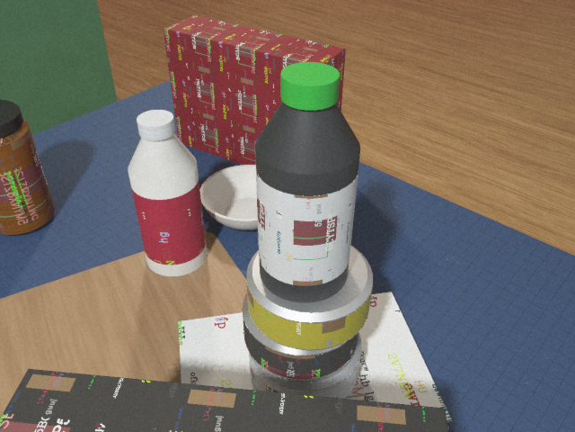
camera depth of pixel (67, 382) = 247 millimetres
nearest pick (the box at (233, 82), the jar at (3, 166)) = The jar
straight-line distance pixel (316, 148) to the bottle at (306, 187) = 21 millimetres
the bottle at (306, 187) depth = 287 millimetres
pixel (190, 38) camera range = 615 millimetres
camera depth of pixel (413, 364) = 433 millimetres
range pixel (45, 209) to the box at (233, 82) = 245 millimetres
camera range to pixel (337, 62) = 577 millimetres
